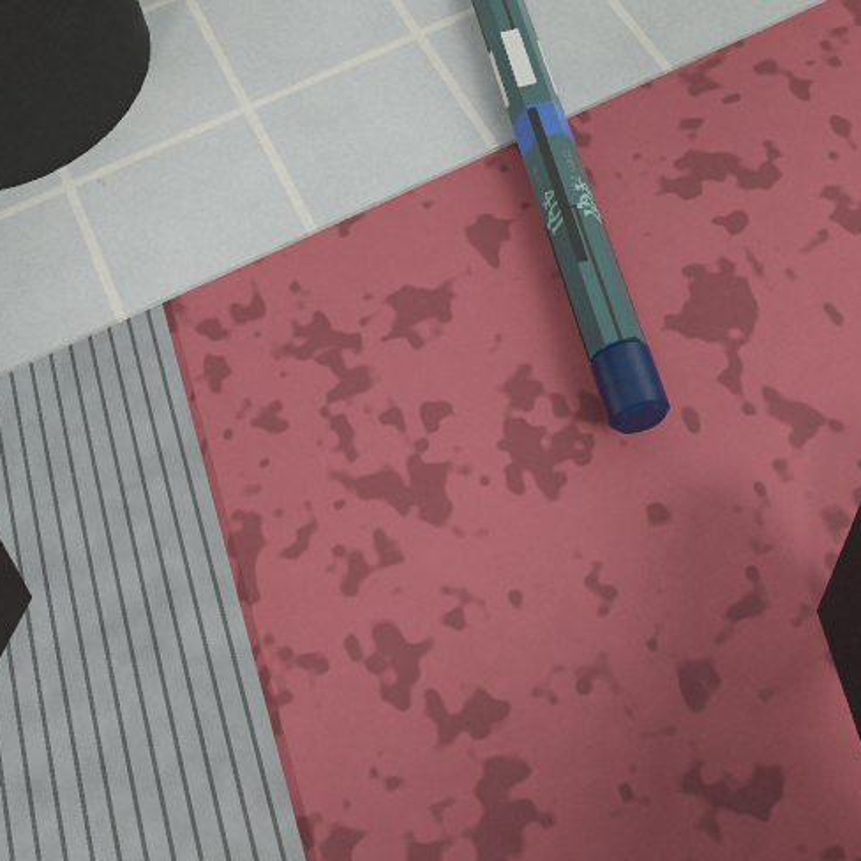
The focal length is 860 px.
> How far do the fingertips need to slide left or right to match up with the pencil located at (574, 223) in m? Answer in JSON. Count left as positive.
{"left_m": -0.021}
> Question for the scene: gripper goes 0.04m ahead in its facing direction — is the pencil located at (574, 223) still beyond it? Answer in JSON.
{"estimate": true}
> If the jaws kept going straight ahead, would they pass within 0.04m of point (4, 92)? Answer in JSON.
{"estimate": false}
> how far ahead of the gripper tips is point (23, 74) along its axis
(in m) Answer in JSON.
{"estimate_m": 0.069}
> Would you say point (329, 103) is less than 0.13m from the gripper's fingertips? Answer in JSON.
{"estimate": true}
